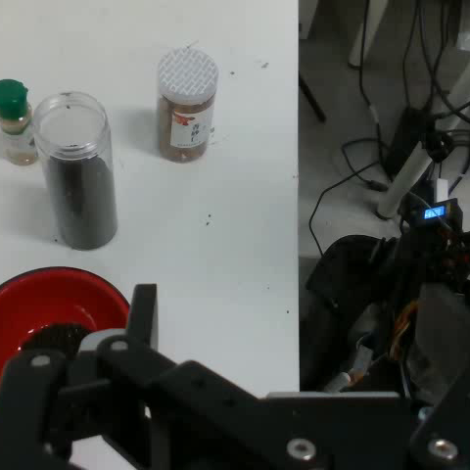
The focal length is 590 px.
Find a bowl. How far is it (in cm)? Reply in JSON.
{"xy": [38, 332], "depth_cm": 57.9}
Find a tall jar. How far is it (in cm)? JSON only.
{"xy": [75, 171], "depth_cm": 51.1}
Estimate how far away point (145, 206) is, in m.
0.667
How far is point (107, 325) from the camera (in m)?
0.577
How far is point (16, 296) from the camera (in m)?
0.553
